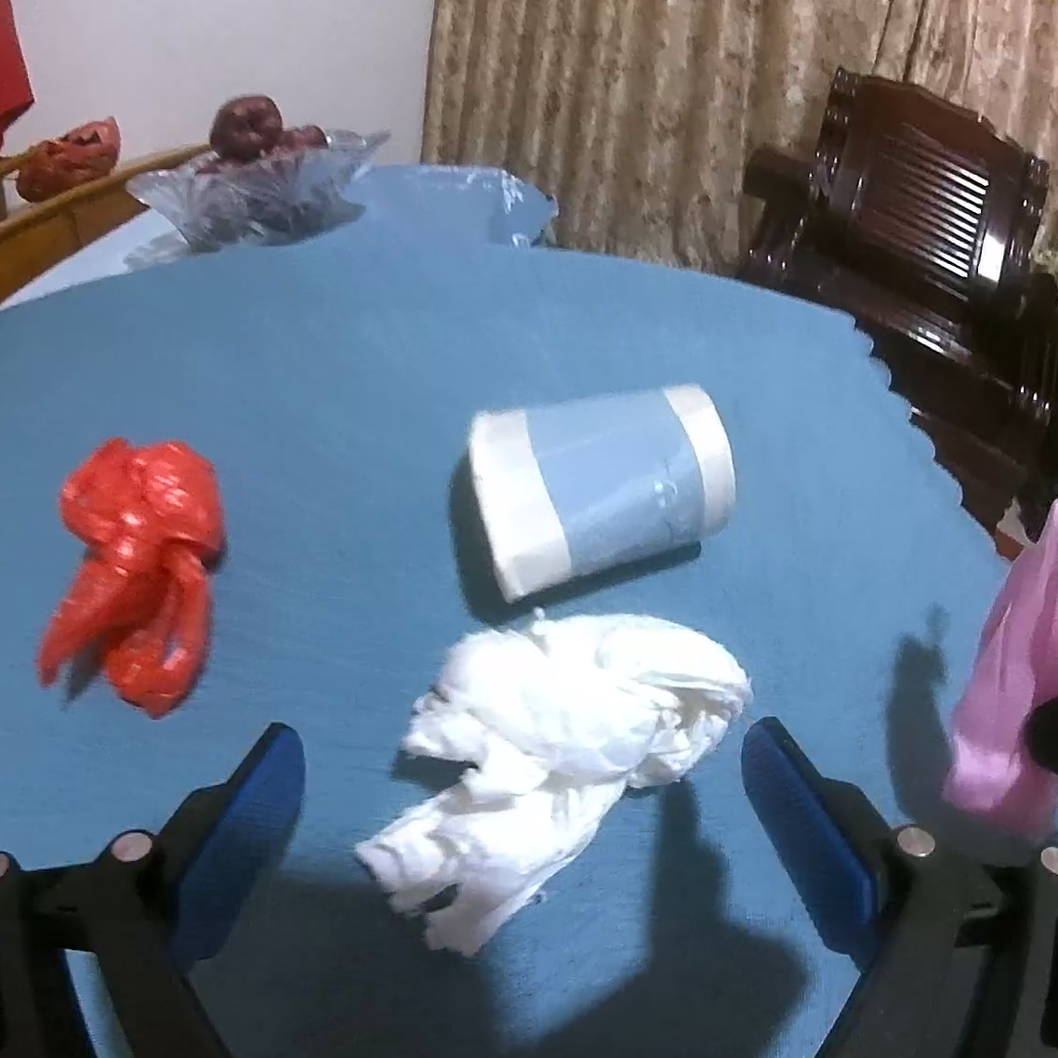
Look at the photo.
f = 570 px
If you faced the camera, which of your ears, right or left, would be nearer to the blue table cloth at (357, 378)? Right.
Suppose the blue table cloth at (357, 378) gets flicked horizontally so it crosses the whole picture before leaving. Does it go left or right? Right.
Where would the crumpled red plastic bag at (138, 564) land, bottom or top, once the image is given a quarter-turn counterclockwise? Bottom.
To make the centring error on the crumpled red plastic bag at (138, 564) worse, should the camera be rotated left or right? Right.
